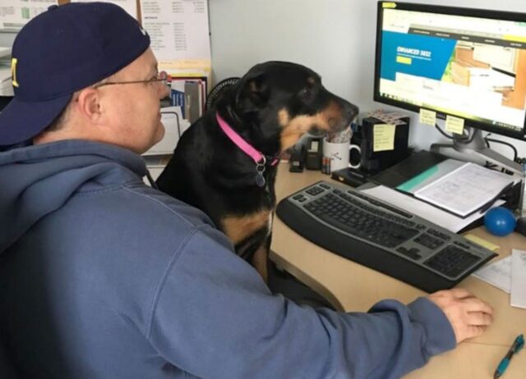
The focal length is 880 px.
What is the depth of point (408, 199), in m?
1.899
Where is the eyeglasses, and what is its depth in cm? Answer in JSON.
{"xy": [154, 79], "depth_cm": 146.4}
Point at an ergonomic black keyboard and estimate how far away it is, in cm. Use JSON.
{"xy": [381, 235], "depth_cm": 175.6}
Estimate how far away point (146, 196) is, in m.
1.323
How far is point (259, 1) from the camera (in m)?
2.179
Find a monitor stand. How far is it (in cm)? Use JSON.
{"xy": [475, 151], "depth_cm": 199.1}
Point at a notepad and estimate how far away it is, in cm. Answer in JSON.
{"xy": [465, 189], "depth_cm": 190.4}
